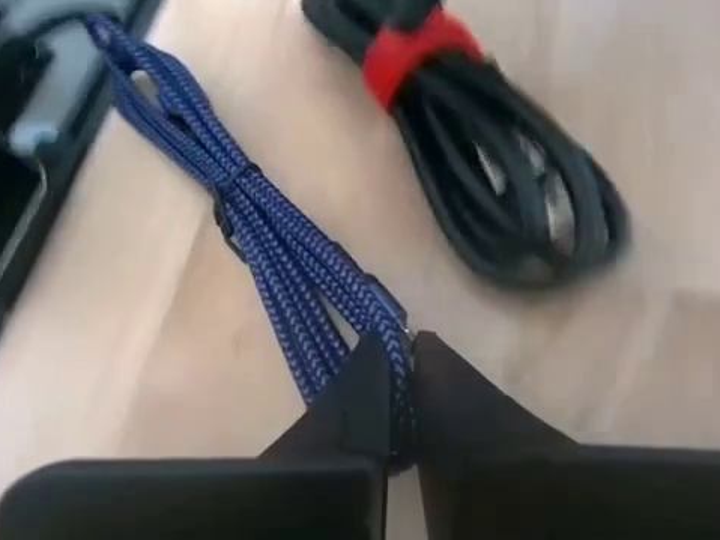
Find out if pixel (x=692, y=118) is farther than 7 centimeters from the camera yes
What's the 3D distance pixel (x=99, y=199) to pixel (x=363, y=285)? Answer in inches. 3.9 inches
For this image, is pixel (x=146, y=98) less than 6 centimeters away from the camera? no
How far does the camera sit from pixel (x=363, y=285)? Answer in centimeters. 11.2 centimeters
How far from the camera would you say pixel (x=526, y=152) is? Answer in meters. 0.109 meters
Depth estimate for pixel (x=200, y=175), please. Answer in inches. 5.5 inches
